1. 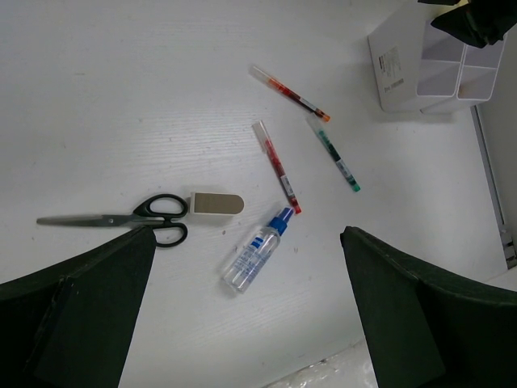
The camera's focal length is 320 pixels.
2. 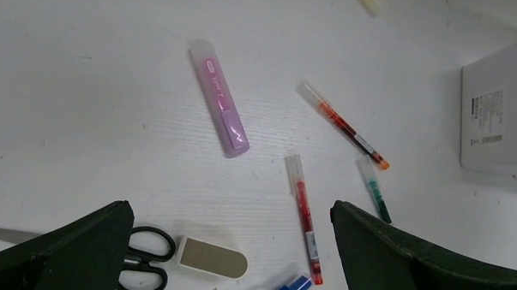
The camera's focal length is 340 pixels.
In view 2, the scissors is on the left.
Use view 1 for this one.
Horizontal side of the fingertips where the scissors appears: left
